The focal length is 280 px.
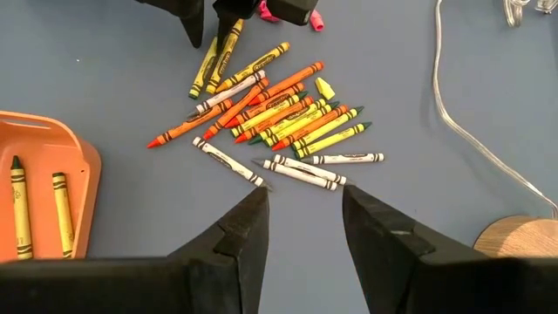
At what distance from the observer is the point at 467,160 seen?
1.064ft

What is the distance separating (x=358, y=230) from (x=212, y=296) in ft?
0.177

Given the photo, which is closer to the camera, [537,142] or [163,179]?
[163,179]

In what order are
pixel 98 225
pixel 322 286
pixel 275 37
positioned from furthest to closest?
pixel 275 37
pixel 322 286
pixel 98 225

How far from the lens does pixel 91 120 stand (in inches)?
10.53

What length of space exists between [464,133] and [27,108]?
0.452 meters

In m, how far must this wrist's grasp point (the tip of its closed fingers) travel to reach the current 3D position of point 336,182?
0.191

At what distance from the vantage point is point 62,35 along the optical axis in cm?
27.3

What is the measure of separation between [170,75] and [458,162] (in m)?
0.327

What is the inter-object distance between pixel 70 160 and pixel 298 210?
0.218 meters

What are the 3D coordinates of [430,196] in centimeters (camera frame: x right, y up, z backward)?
(16.6, -4.5, -31.2)

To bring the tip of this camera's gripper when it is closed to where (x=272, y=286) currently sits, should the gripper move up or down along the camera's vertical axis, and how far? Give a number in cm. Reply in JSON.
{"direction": "down", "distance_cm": 10.8}

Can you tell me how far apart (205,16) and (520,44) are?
38.7cm

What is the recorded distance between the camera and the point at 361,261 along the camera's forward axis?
0.289ft

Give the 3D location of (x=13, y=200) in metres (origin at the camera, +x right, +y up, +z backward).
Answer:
(-0.227, -0.038, -0.242)

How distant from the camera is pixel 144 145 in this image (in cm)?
27.2

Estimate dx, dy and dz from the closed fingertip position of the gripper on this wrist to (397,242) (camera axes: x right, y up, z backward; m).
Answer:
(0.016, -0.002, 0.044)

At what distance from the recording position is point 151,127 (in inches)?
10.83

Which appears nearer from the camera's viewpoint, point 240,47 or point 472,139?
point 240,47

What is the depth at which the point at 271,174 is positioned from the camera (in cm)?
28.8

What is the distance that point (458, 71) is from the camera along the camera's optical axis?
1.106ft

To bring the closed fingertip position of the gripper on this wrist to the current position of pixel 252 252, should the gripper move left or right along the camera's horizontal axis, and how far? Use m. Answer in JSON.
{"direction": "left", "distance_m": 0.018}

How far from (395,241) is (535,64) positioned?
1.429 feet

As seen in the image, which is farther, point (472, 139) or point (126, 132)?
point (472, 139)

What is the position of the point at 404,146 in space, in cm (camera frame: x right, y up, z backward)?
(13.9, 1.1, -31.4)

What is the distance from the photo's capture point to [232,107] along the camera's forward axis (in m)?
0.285

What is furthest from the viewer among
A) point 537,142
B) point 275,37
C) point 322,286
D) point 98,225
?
point 537,142
